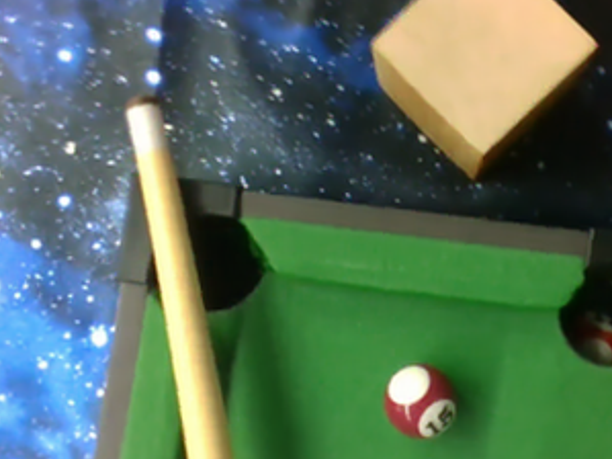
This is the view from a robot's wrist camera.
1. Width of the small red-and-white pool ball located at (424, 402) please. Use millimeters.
22
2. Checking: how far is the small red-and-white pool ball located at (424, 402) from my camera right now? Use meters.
0.301
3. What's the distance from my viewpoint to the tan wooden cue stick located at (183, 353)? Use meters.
0.299
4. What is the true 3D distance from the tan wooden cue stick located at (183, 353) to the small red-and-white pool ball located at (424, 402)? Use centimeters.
8.0
